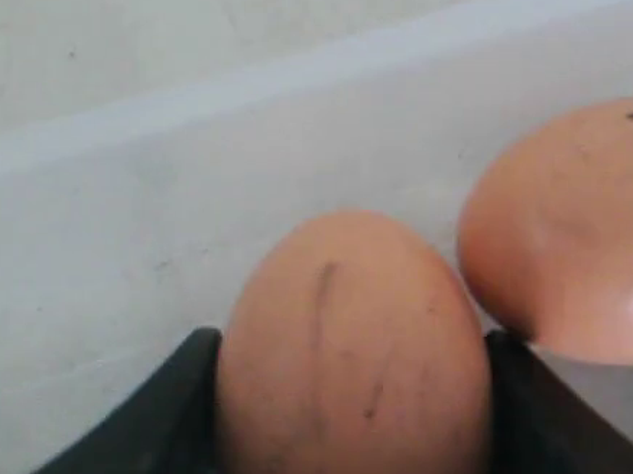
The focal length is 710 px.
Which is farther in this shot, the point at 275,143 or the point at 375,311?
the point at 275,143

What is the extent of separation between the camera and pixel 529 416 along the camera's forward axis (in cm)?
9.1

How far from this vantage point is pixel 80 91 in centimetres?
15.6

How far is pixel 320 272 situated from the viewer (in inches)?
3.82

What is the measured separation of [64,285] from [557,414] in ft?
0.321

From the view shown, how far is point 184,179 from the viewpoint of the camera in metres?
0.150

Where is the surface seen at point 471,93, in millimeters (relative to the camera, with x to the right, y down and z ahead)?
(33, -31, 150)

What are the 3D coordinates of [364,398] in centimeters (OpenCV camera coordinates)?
(0.6, 2.0, 8.9)

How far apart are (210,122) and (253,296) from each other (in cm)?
6.2

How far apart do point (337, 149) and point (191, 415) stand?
0.069m

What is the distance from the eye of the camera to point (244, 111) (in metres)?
0.153

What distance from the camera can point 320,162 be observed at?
148mm

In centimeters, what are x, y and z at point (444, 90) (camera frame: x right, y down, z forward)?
(2.8, -3.2, 15.1)

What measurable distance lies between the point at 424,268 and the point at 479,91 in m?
0.064

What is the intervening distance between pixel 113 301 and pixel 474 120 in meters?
0.082

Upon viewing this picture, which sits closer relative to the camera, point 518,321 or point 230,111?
point 518,321

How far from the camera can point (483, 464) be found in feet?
0.314

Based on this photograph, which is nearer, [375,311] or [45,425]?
[375,311]

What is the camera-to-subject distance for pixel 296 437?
89mm

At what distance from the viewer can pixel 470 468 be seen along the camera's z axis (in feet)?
0.303

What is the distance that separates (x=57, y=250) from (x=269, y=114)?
0.051 m
